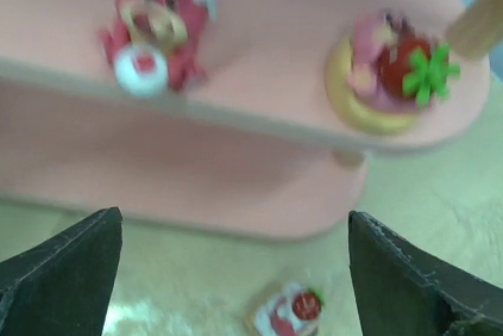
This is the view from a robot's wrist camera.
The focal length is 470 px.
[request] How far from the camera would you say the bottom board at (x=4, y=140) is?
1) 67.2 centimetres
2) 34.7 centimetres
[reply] 2
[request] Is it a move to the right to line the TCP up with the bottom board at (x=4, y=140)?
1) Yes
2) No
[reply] 2
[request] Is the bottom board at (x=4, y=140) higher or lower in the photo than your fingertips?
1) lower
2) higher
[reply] 2
